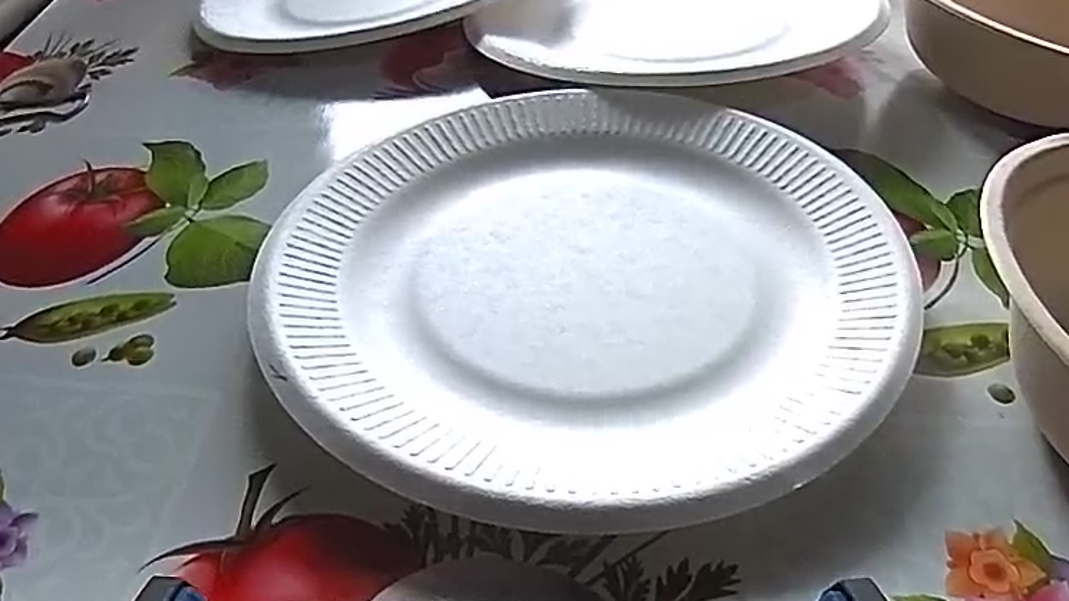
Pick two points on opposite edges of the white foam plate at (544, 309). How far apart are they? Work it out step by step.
Real span ≈ 16.9 cm
Edges: (251, 300), (920, 320)
Apparent span = √((920 - 251)² + (320 - 300)²) = 669 px
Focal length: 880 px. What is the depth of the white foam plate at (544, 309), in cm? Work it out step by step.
Distance from the camera = focal length · real span / apparent span = 880 · 16.9 / 669 = 22.2 cm
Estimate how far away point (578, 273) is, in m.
0.242
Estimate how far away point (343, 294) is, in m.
0.232
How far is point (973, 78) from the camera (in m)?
0.286
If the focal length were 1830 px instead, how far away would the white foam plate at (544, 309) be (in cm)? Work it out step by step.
Distance from the camera = focal length · real span / apparent span = 1830 · 16.9 / 669 = 46.2 cm
